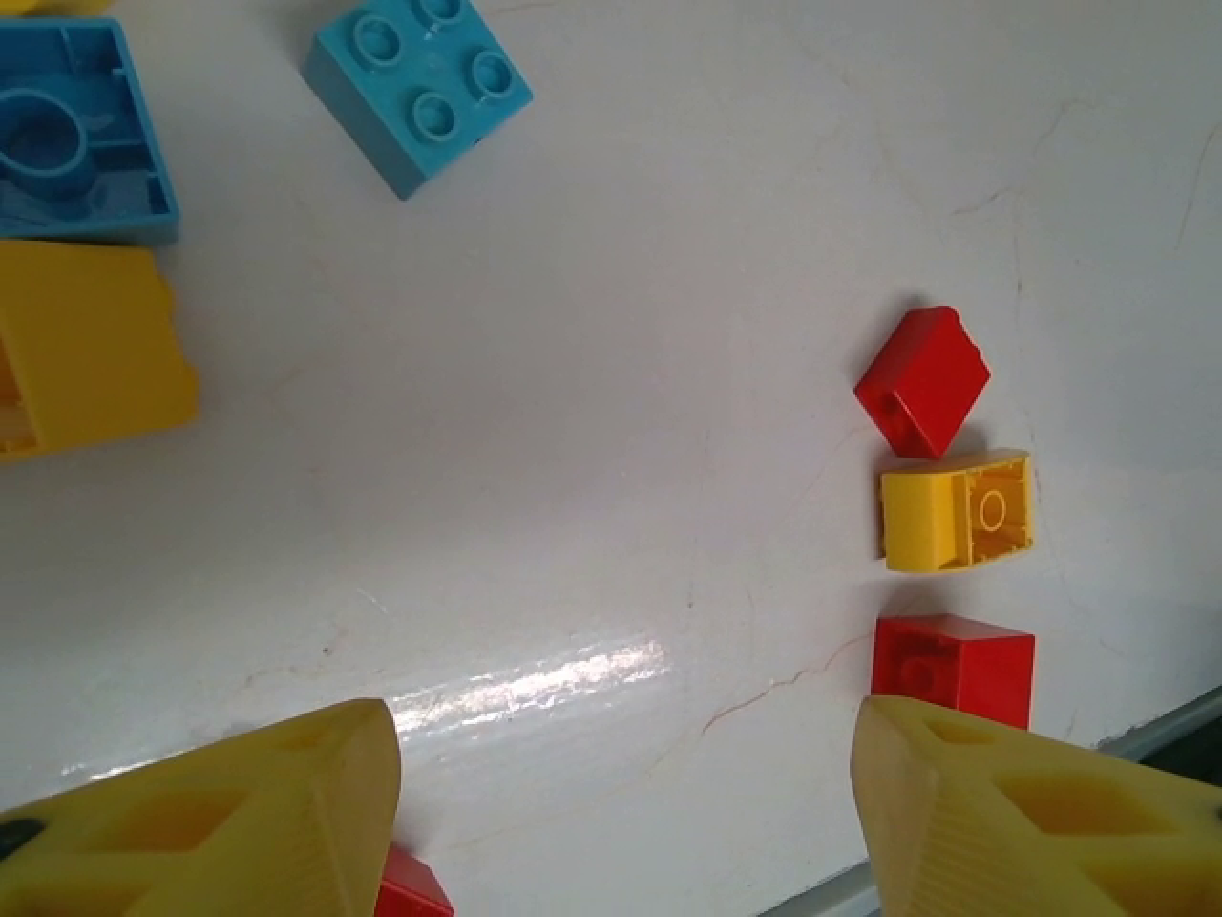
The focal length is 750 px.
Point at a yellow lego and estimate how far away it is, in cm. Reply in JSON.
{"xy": [957, 514], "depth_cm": 23.3}
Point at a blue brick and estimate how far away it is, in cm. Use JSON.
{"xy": [413, 75], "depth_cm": 14.6}
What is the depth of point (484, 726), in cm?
17.9
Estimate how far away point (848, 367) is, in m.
0.235
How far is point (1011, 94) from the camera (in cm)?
27.2
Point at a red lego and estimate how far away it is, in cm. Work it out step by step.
Location: (923, 383)
Edges: (887, 438), (962, 327)
Apparent size = √((962 - 887)² + (438 - 327)²) = 134 px
True size ≈ 4.2 cm
Depth = focal length × true size / apparent size = 750 × 4.2 / 134 = 23.5 cm
